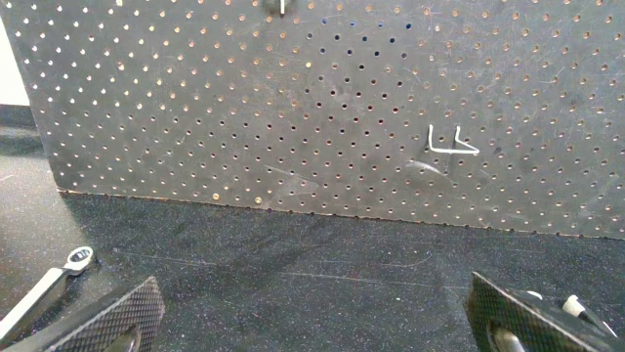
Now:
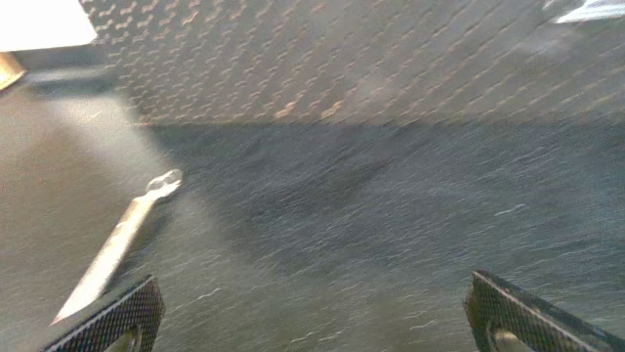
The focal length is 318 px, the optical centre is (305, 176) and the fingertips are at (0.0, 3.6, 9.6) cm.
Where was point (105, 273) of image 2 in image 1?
out of view
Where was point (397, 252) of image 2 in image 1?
[309, 333]
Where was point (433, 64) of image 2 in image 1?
[348, 168]
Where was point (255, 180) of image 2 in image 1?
[181, 258]
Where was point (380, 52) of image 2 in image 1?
[306, 154]
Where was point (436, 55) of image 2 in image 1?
[350, 161]
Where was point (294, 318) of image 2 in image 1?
out of view
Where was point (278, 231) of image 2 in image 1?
[202, 309]
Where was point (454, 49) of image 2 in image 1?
[365, 159]
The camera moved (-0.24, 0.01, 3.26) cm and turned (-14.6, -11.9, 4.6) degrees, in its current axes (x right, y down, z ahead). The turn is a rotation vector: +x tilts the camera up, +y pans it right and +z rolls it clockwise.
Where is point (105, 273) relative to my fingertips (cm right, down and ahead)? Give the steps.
Match in image 1: out of view, so can't triangulate
Estimated depth ≈ 24.8 cm
Right of the camera ≈ -15.8 cm
Down from the camera ≈ 7.6 cm
Offset = (right, down, depth) - fingertips = (-15.8, 7.6, 24.8) - (0.0, 3.6, 9.6) = (-15.8, 4.0, 15.2) cm
Is that point where the fingertips would close? no
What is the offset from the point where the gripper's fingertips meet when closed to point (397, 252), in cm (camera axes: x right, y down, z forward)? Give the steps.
Match in image 1: (309, 333)
Lens distortion: small
Without the rotation = (309, 333) rotated by (14.6, 11.9, -4.6) degrees = (382, 241)
Shift in x = 382 - 397 = -15 px
Pixels from centre = 382 - 305 = 77 px
Depth = (focal length · move right - pixels from centre · move ahead) / shift = (318 · (-0.24) - 77 · 3.26) / (-15) = (-76.32 - 251.02) / (-15) = -327.34 / (-15) = 21.8 cm
Right of the camera = (x - centre x) · depth / focal length = (397 - 305) · 21.8 / 318 = 6.3 cm
Down from the camera = (y - centre y) · depth / focal length = (252 - 176) · 21.8 / 318 = 5.2 cm
Offset = (right, down, depth) - fingertips = (6.3, 5.2, 21.8) - (0.0, 3.6, 9.6) = (6.3, 1.6, 12.2) cm
Is that point where the fingertips would close? no
